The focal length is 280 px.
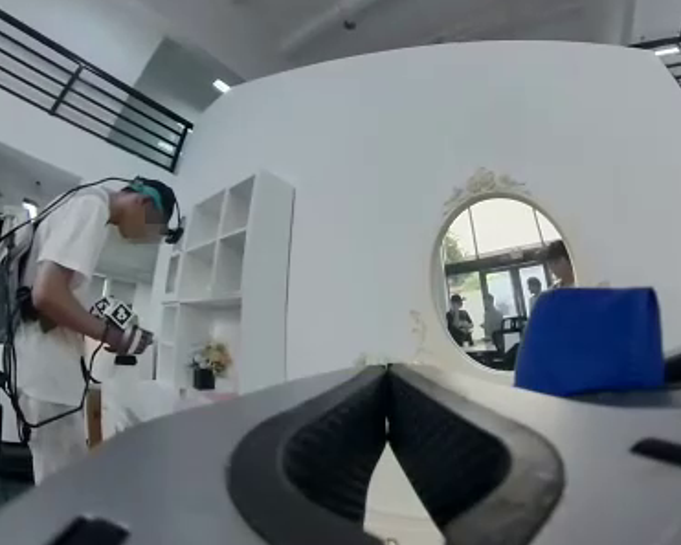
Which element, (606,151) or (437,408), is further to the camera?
(606,151)

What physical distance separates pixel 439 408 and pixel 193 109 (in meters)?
4.889

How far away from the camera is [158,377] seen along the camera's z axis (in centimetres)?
171.5

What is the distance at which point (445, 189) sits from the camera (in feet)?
3.075

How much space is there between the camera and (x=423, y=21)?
3.322 metres

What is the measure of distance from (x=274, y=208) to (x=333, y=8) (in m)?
4.405

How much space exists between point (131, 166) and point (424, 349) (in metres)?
3.488

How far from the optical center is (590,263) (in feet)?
1.974

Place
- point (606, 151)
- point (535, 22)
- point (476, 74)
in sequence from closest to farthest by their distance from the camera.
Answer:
point (606, 151)
point (476, 74)
point (535, 22)

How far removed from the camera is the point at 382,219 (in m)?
1.099

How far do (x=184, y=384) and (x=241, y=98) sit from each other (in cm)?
260.5

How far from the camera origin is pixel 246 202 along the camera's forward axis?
1.549 metres

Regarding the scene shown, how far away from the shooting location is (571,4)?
218.9 cm

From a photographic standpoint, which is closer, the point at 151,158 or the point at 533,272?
the point at 533,272

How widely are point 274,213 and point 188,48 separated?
4.138 m

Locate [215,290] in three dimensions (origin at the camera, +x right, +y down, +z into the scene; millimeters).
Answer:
(-644, 105, 1413)

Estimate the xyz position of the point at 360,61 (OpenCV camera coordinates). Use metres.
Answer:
(0.091, -1.327, 1.435)

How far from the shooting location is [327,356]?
3.833 feet

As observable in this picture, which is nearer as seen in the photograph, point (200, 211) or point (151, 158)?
point (200, 211)

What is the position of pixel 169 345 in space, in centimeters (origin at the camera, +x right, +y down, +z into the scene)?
(-108.1, 48.5, 166.8)

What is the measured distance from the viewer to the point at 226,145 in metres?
2.327

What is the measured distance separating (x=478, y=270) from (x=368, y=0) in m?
4.825

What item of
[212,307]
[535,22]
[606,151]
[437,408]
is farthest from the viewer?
[535,22]
